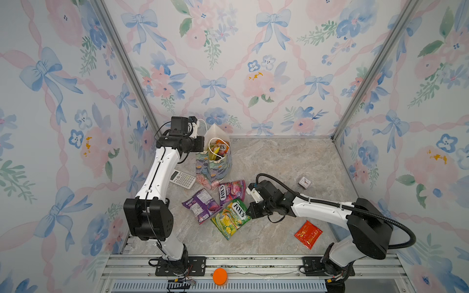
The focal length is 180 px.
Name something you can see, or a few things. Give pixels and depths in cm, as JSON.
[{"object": "purple snack packet", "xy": [202, 204], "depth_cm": 89.1}, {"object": "white calculator", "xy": [186, 180], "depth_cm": 100.1}]
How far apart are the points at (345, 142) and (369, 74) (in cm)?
42.3
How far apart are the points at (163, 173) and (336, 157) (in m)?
1.033
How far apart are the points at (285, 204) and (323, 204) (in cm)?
12.5
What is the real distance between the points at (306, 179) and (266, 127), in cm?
42.6
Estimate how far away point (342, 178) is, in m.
1.037
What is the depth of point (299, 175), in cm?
104.5
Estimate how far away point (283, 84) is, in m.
0.986
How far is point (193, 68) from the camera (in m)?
0.921
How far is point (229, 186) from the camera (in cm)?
95.3
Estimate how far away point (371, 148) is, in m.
0.936
